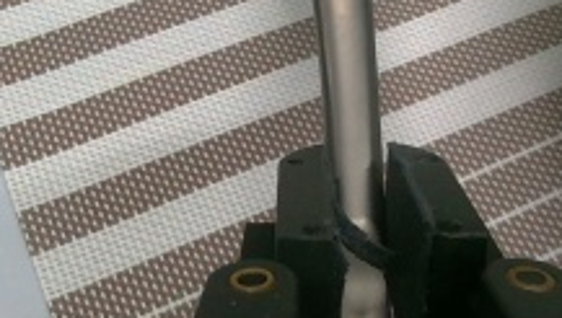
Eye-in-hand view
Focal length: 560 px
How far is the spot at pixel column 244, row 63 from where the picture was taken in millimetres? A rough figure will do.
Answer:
approx. 150mm
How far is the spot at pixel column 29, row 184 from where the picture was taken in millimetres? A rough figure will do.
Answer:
approx. 138mm
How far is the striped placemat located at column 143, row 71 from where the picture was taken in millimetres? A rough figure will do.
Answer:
approx. 149mm
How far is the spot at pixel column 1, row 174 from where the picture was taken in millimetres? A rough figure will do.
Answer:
approx. 139mm
